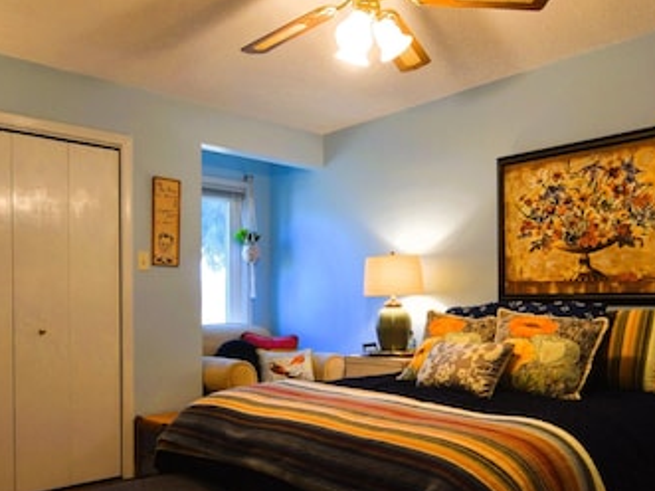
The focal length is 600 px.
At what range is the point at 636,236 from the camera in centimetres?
297

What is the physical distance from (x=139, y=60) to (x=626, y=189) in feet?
8.58

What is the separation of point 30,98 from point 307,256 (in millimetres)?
2320

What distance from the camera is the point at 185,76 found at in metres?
3.55

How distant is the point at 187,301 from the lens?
12.7 ft

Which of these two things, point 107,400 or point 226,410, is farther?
point 107,400

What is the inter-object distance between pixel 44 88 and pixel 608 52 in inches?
118

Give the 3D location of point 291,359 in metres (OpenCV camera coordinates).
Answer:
(-0.25, 0.81, 4.14)

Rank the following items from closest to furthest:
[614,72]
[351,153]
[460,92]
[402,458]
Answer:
[402,458] < [614,72] < [460,92] < [351,153]

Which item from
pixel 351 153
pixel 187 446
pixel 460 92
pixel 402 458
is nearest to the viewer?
pixel 402 458

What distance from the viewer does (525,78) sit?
352 centimetres

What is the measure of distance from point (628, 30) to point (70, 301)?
3228 mm

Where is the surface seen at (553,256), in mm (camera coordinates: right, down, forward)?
(1248, 69, 3292)

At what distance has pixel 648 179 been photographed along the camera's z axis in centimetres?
295

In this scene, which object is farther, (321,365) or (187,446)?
(321,365)

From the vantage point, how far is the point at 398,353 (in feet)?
12.2

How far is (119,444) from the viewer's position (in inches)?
137

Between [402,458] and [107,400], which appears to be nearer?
[402,458]

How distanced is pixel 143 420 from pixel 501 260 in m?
2.33

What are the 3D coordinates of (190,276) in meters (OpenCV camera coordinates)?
(-0.88, 0.21, 3.89)

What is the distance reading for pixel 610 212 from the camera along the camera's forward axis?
121 inches

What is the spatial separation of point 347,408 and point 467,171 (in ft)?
7.26

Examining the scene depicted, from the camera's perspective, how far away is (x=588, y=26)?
9.63 feet
